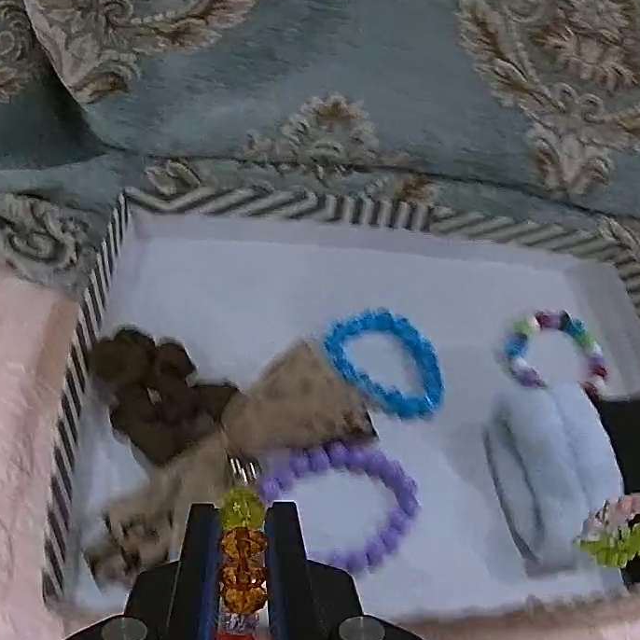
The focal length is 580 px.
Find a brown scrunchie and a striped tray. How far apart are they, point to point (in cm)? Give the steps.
Brown scrunchie: at (163, 413), depth: about 24.4 cm
Striped tray: at (65, 577), depth: about 19.6 cm
Gap in the image plane: about 6.6 cm
Depth gap = 24.4 - 19.6 = 4.8 cm
Straight-line distance = sqrt(gap in the image plane^2 + depth gap^2) = sqrt(6.6^2 + 4.8^2) = 8.2 cm
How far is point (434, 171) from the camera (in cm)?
33.6
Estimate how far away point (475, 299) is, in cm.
31.6
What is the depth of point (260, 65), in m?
0.314
